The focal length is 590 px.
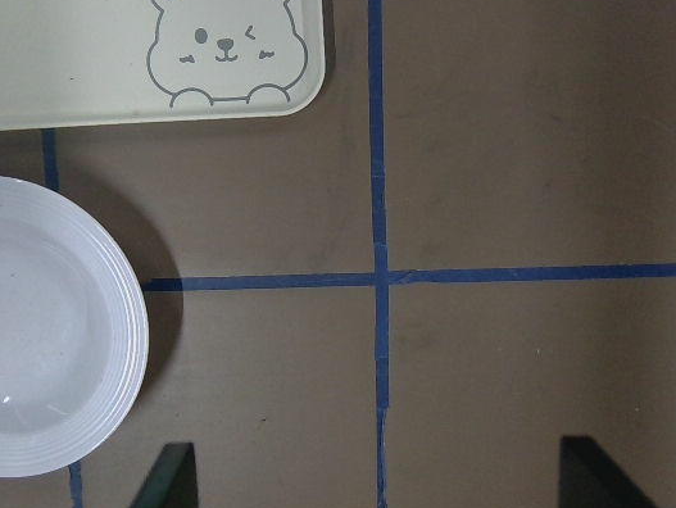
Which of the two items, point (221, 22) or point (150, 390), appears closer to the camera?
point (221, 22)

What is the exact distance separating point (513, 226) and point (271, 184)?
18.2 centimetres

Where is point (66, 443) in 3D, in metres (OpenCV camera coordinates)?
(-0.203, 0.141, 0.446)

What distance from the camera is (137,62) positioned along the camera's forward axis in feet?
1.387

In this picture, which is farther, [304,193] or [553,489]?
[553,489]

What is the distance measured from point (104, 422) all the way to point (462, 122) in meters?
0.343

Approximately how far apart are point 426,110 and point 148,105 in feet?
0.665

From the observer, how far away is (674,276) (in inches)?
17.44

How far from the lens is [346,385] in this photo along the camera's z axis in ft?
1.510

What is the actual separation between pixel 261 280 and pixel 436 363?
0.486ft

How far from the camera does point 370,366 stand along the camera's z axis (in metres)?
0.458

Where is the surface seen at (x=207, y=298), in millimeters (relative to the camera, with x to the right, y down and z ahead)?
(-99, 34, 452)

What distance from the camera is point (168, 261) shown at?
1.470 ft

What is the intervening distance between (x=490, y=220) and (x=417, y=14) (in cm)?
15.7

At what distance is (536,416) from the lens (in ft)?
1.515

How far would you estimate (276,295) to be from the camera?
1.478 feet

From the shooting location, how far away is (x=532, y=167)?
0.432 m

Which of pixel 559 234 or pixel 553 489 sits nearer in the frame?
pixel 559 234

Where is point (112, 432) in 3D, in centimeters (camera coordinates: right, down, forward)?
(-17.8, 14.1, 47.0)

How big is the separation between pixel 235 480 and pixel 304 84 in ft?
1.019

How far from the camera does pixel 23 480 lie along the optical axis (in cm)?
47.7
